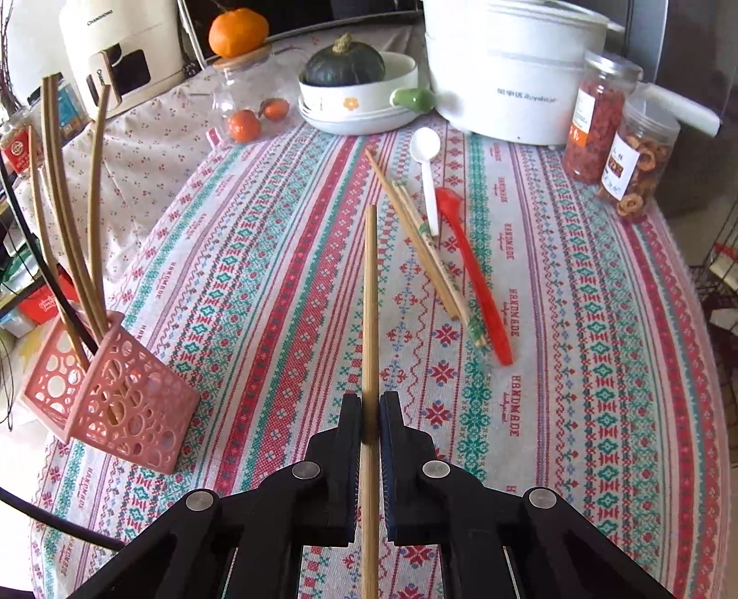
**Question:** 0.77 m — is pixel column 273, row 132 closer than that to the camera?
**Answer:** yes

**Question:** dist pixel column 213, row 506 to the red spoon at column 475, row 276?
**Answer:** 0.234 m

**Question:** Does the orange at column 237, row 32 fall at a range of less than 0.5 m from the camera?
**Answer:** yes

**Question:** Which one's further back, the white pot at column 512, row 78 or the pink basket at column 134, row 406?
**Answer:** the white pot

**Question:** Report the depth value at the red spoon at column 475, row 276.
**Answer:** 0.253 m

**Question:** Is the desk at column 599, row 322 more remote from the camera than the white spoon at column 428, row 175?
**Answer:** no

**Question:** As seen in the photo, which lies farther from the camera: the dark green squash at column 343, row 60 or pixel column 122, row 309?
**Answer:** the dark green squash at column 343, row 60

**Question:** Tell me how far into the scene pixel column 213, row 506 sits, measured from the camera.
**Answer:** 0.062 m

